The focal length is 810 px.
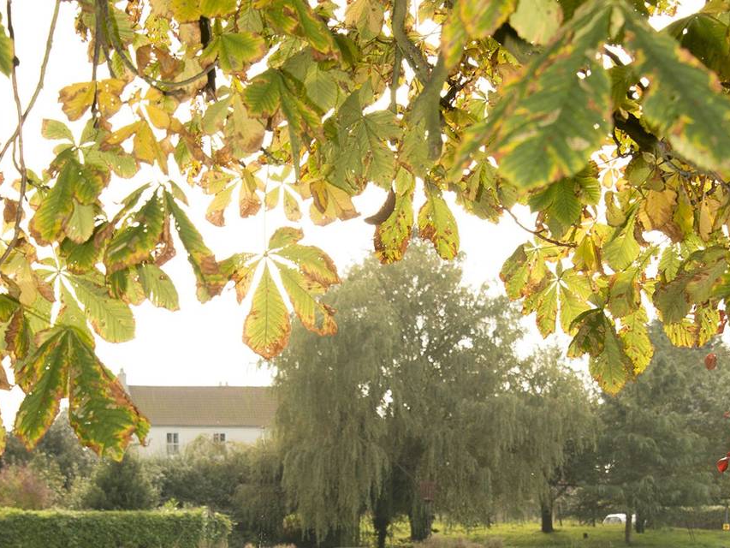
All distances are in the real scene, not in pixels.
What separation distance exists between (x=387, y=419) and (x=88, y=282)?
1654 centimetres

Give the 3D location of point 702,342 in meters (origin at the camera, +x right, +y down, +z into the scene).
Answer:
(0.86, 0.18, 2.08)

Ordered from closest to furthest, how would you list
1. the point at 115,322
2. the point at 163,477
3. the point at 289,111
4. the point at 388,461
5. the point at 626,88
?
the point at 626,88 → the point at 289,111 → the point at 115,322 → the point at 388,461 → the point at 163,477

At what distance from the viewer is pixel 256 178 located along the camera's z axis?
202cm

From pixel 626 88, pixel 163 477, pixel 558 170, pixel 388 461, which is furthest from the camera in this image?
pixel 163 477

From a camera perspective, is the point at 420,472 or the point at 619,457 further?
the point at 619,457

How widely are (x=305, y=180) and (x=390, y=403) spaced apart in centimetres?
1606

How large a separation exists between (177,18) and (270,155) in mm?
870

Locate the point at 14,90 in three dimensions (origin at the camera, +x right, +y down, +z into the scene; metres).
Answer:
(-0.50, -0.26, 1.14)

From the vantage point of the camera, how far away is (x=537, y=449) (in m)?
17.3

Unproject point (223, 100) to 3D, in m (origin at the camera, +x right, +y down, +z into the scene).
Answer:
(-0.25, -0.31, 1.45)

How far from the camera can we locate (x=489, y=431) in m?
17.0

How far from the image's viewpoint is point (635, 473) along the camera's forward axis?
23728mm

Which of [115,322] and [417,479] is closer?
[115,322]

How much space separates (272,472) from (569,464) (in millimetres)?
10641

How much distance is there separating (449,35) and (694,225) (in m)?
1.41

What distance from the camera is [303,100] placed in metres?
1.22

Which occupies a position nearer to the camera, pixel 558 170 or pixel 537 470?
pixel 558 170

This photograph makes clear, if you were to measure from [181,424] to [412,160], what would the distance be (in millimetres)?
38723

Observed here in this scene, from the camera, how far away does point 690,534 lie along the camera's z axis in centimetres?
2698

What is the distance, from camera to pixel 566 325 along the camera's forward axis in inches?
82.2

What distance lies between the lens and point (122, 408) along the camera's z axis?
97 cm

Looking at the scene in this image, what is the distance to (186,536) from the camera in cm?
1464
